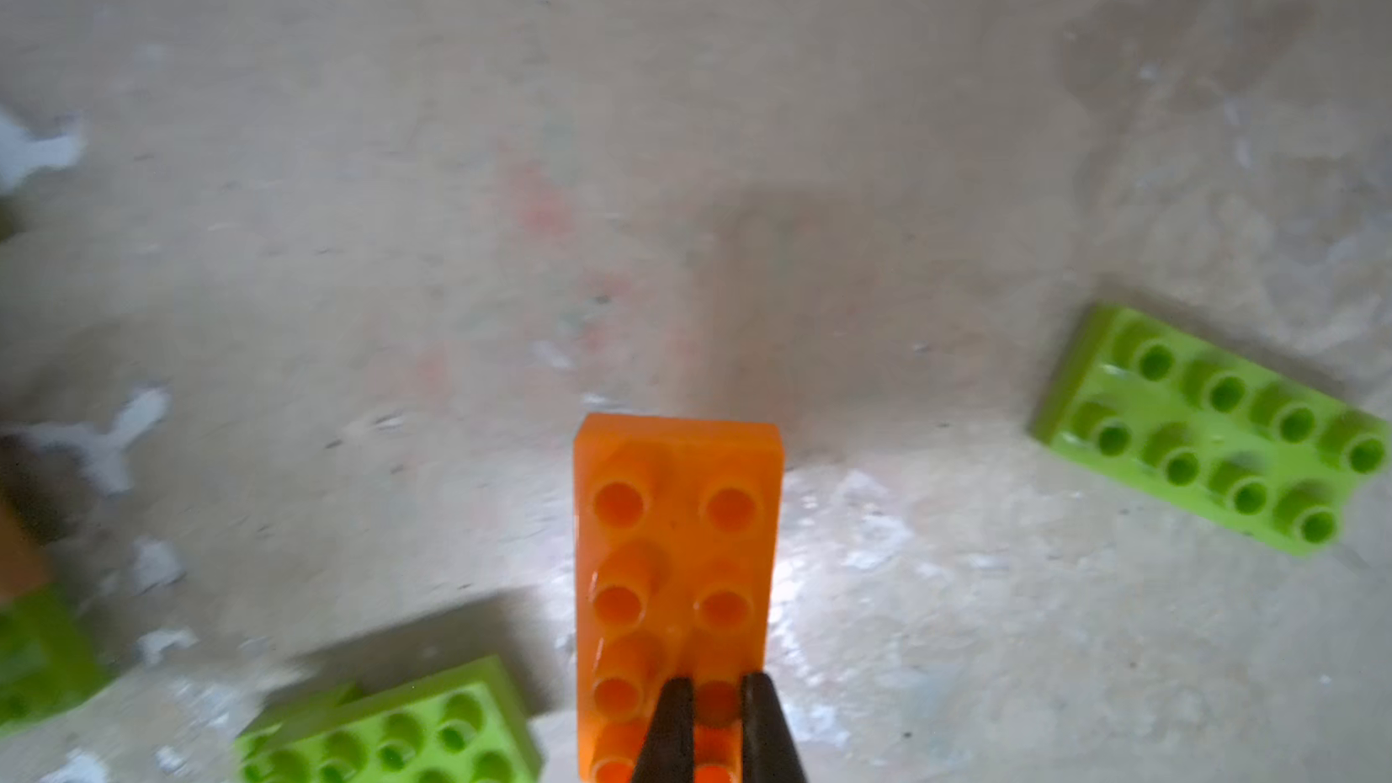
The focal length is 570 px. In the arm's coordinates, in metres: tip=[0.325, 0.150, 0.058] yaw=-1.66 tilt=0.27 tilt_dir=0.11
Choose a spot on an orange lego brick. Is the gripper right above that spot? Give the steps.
Orange lego brick: at (674, 547)
Going straight down, the gripper lands at: (723, 559)
Offset right in the picture: about -0.005 m
Offset up in the picture: about 0.028 m
Picture right, in the arm's axes = (cos(yaw), sin(yaw)) = (cos(-1.66), sin(-1.66)) = (-0.089, -0.996)
Picture up, in the arm's axes = (-sin(yaw), cos(yaw)) = (0.996, -0.089)
Move = offset right * picture right + offset up * picture up = -0.005 * (-0.089, -0.996) + 0.028 * (0.996, -0.089) = (0.028, 0.002) m
Goal = tip + move = (0.325, 0.150) + (0.028, 0.002) = (0.353, 0.152) m
Length of the move = sqrt(0.028^2 + 0.002^2) = 0.028 m
Lined up (within 0.02 m)? 0.028 >= 0.02, so no
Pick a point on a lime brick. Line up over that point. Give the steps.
Lime brick: at (1217, 429)
Going straight down, the gripper lands at: (723, 559)
Offset right in the picture: about 0.105 m
Offset up in the picture: about 0.036 m
Picture right, in the arm's axes = (cos(yaw), sin(yaw)) = (cos(-1.66), sin(-1.66)) = (-0.089, -0.996)
Picture up, in the arm's axes = (-sin(yaw), cos(yaw)) = (0.996, -0.089)
Move = offset right * picture right + offset up * picture up = 0.105 * (-0.089, -0.996) + 0.036 * (0.996, -0.089) = (0.027, -0.108) m
Goal = tip + move = (0.325, 0.150) + (0.027, -0.108) = (0.352, 0.042) m
Length of the move = sqrt(0.027^2 + (-0.108)^2) = 0.111 m
Lined up to begin with (within 0.02 m)? 0.111 >= 0.02, so no
